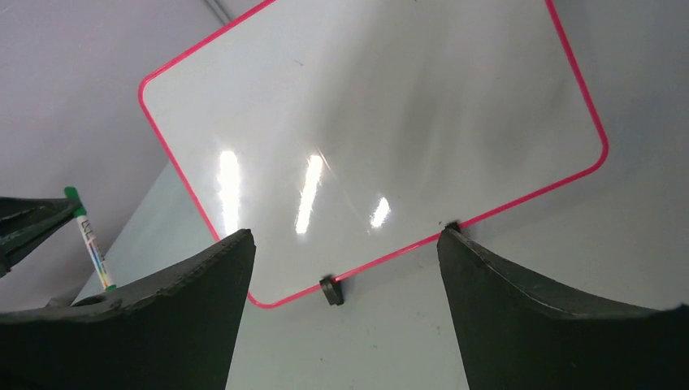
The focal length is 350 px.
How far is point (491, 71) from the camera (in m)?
0.33
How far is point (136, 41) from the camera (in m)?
0.72
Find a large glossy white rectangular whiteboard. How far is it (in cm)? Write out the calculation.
Pixel: (365, 121)
Edges: (188, 189), (563, 31)
Apparent size = sqrt((563 - 188)^2 + (189 - 31)^2) = 407 px
True size ≈ 41.5 cm
Distance = focal length * true size / apparent size = 350 * 41.5 / 407 = 35.7 cm
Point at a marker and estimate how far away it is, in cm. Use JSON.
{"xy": [70, 191], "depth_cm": 39.5}
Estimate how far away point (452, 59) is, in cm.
33.5
